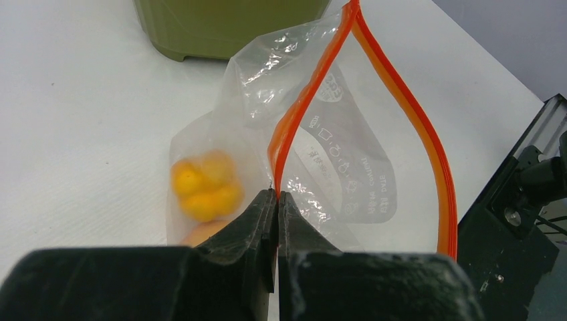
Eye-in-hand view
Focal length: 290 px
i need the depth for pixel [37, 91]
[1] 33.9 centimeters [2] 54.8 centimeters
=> [1] 33.9 centimeters
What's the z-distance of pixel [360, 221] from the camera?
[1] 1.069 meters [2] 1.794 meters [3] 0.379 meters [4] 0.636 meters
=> [3] 0.379 meters
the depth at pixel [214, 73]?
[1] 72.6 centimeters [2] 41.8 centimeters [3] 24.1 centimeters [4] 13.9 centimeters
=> [2] 41.8 centimeters
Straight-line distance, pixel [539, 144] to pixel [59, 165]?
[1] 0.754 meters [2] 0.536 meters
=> [1] 0.754 meters
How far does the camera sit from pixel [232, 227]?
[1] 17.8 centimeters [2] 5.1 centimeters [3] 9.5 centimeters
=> [3] 9.5 centimeters
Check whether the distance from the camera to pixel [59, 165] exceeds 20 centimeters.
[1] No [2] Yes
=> [2] Yes
